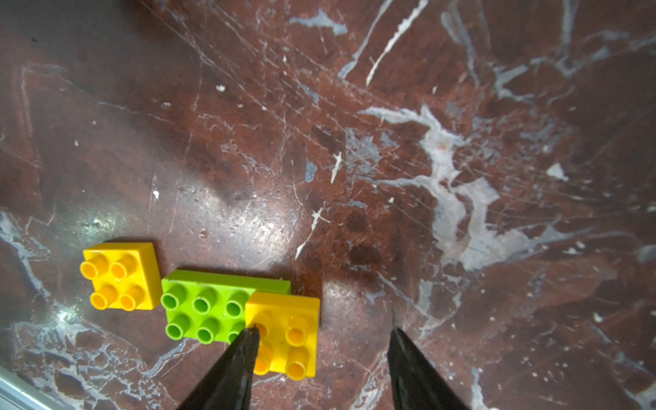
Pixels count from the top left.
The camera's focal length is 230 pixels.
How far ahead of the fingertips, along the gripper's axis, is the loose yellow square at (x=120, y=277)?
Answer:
approximately 2.2 cm
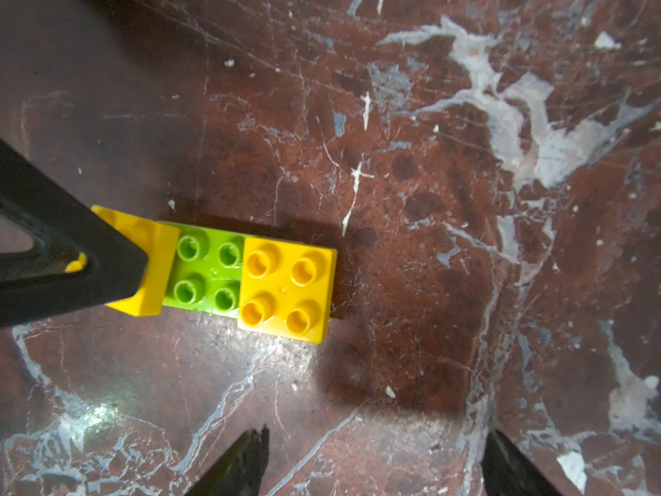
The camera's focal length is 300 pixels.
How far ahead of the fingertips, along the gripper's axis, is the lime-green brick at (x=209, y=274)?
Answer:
approximately 3.8 cm
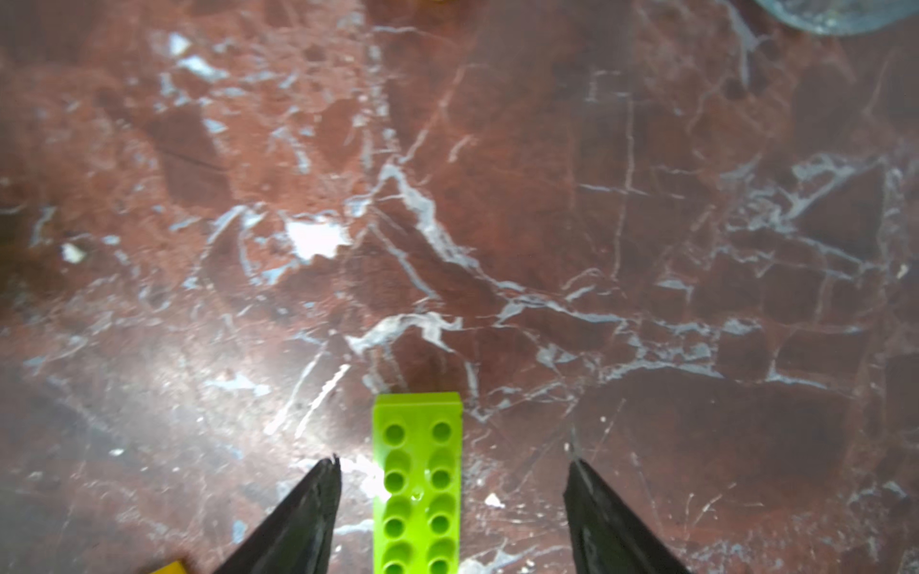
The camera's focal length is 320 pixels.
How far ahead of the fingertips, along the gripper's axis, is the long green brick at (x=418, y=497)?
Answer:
approximately 1.0 cm
